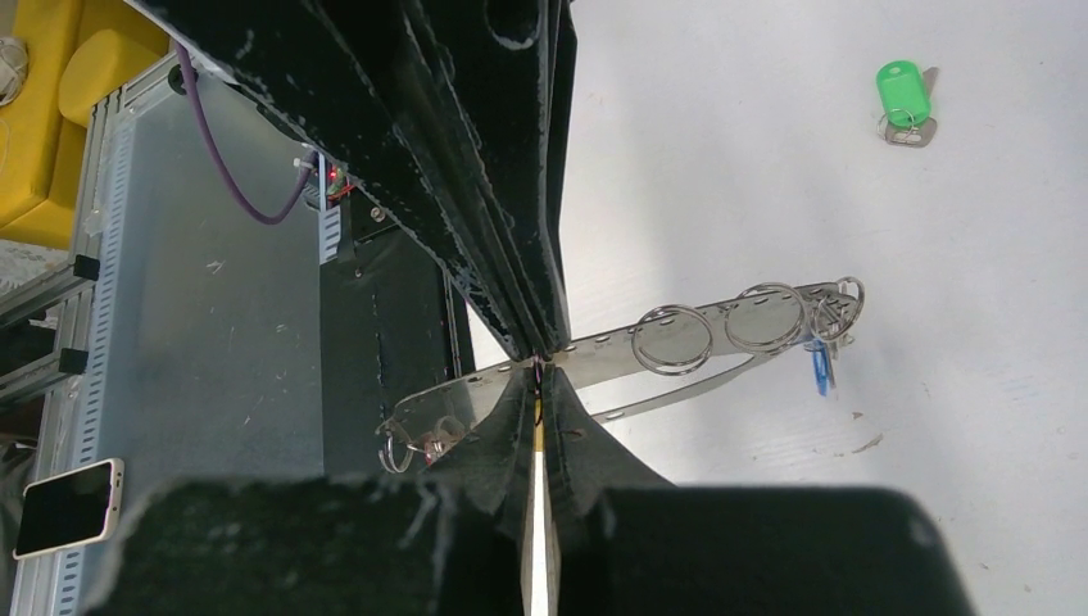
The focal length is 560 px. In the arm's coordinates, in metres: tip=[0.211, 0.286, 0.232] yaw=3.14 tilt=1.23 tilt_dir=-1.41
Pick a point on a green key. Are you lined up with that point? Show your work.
Green key: at (901, 84)
Spot straight below the gripper: (695, 440)
Offset right in the picture ~ 0.143 m
Offset up in the picture ~ 0.203 m
Picture right, in the arm's axes = (cos(yaw), sin(yaw)) = (cos(3.14), sin(3.14)) = (-1.000, 0.002)
Picture up, in the arm's axes = (-sin(yaw), cos(yaw)) = (-0.002, -1.000)
Move = offset right * picture right + offset up * picture up = 0.143 * (-1.000, 0.002) + 0.203 * (-0.002, -1.000) = (-0.143, -0.203) m
Target = tip + move = (0.211, 0.286) + (-0.143, -0.203) = (0.068, 0.083) m
Length of the move = sqrt((-0.143)**2 + (-0.203)**2) = 0.248 m
Lined up (within 0.02 m)? 0.248 >= 0.02, so no
